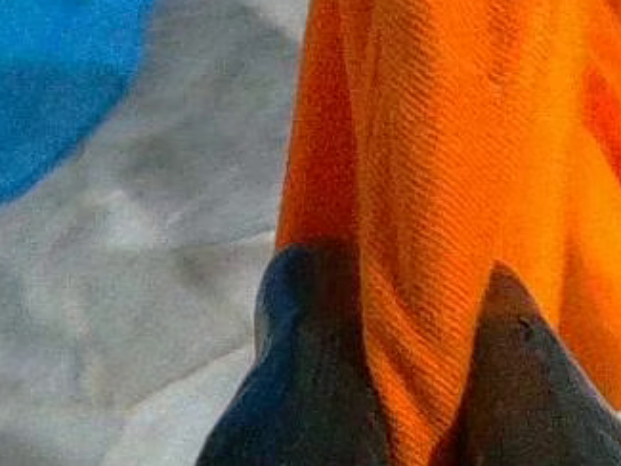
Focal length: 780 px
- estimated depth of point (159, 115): 103 centimetres
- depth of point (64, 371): 89 centimetres
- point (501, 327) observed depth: 7 centimetres
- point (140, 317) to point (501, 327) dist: 87 centimetres
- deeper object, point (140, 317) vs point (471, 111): Point (140, 317)
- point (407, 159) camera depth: 6 centimetres
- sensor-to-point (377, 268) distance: 6 centimetres
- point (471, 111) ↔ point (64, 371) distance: 89 centimetres
